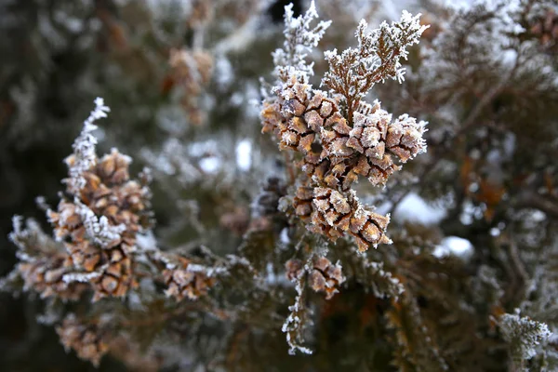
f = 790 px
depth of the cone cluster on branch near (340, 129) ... 30 cm
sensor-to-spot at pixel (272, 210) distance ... 37 cm
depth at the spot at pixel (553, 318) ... 37 cm
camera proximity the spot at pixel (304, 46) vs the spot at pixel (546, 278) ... the spot at pixel (304, 46)
